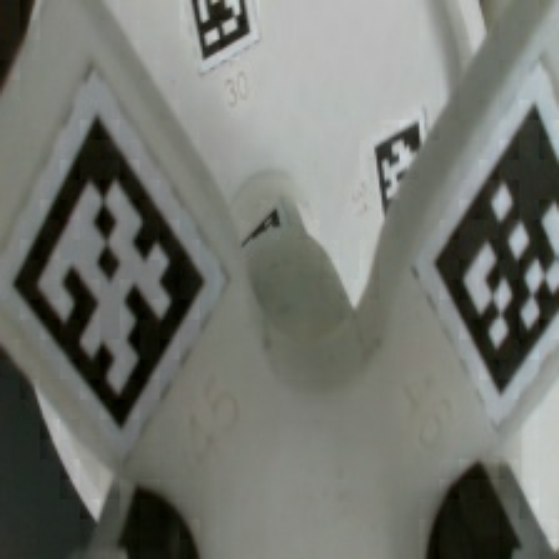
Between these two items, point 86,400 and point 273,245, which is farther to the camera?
point 273,245

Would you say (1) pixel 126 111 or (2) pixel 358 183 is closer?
(1) pixel 126 111

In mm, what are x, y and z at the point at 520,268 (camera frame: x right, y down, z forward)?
(38, -1, 63)

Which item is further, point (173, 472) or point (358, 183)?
point (358, 183)

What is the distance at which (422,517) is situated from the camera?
74 millimetres

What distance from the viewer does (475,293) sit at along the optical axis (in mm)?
64

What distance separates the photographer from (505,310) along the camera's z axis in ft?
0.212

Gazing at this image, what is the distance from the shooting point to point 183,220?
0.057m

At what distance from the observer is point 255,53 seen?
0.162 metres

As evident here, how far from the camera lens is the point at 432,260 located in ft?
0.202

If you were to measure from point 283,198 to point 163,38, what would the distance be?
0.062 meters

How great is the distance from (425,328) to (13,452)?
0.198 m

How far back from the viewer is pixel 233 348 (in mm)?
63

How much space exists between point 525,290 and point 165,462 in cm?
6.1

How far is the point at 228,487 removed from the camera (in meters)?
0.070

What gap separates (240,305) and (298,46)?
4.61 inches

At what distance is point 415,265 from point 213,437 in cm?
3.7

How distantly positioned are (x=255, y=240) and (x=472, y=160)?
0.069m

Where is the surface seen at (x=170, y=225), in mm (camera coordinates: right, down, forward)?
(-16, -4, 57)

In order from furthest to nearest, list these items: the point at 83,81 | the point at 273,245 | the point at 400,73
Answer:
the point at 400,73 → the point at 273,245 → the point at 83,81

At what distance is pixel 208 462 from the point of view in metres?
0.068

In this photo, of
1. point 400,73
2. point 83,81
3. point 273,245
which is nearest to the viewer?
point 83,81

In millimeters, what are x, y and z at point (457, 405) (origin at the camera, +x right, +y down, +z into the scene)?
(30, 13, 68)
